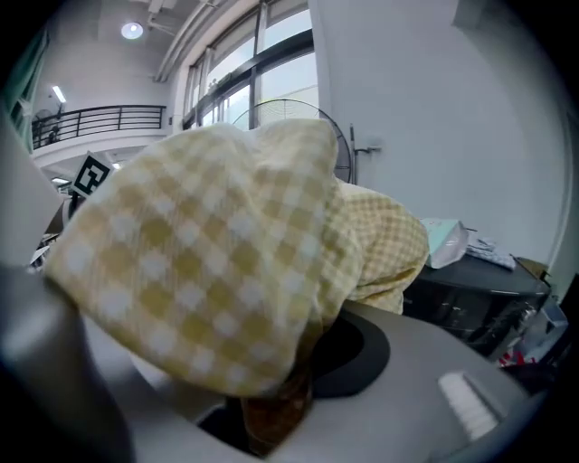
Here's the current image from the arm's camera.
<question>Compute the depth of the spot at (373,182) in camera coordinates.
A) 21 inches
B) 30 inches</question>
<answer>B)</answer>
<question>How much depth separates the spot at (278,110) from the spot at (203,122)?
A) 45 inches
B) 95 inches
C) 31 inches
D) 65 inches</question>
<answer>C)</answer>
<question>Out of the spot at (220,108) and the spot at (299,116), which is closer in?
A) the spot at (299,116)
B) the spot at (220,108)</question>
<answer>A)</answer>
<question>Please compute the straight-line distance between the spot at (299,116) and the spot at (373,182).
A) 61 inches
B) 39 inches</question>
<answer>B)</answer>
<question>In this picture, how far from the camera is the spot at (384,173)?
A) 28 inches
B) 54 inches
C) 14 inches</question>
<answer>A)</answer>
<question>What distance is the spot at (338,114) from the camera at?
A) 28 inches
B) 4 inches
C) 14 inches
D) 7 inches</question>
<answer>A)</answer>
